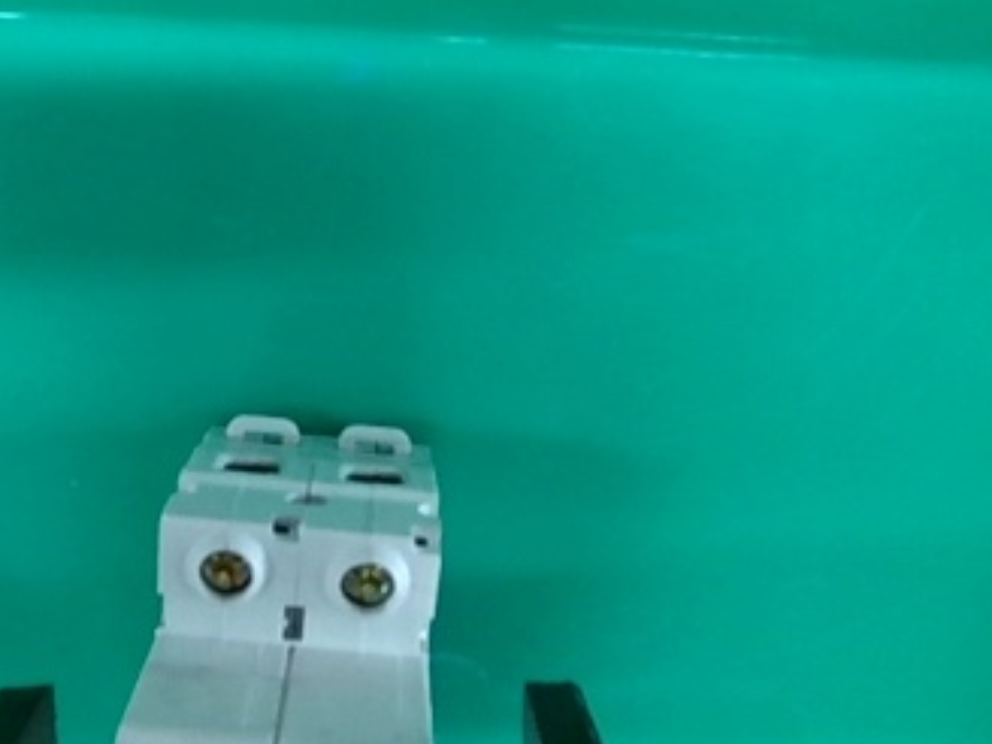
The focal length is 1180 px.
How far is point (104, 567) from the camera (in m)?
0.194
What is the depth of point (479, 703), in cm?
19.8
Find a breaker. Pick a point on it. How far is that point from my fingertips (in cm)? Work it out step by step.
Where the fingertips would meet: pixel (286, 733), depth ~ 16.4 cm
Breaker: pixel (288, 742), depth ~ 13.3 cm
Ahead = object depth - fingertip depth = 13.3 - 16.4 = -3.1 cm
Right of the fingertips ~ 0.2 cm
Down from the fingertips ~ -1.0 cm
Straight-line distance = sqrt(ahead**2 + right**2 + down**2) = sqrt((-3.1)**2 + 0.2**2 + (-1.0)**2) = 3.3 cm
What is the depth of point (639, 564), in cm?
19.2
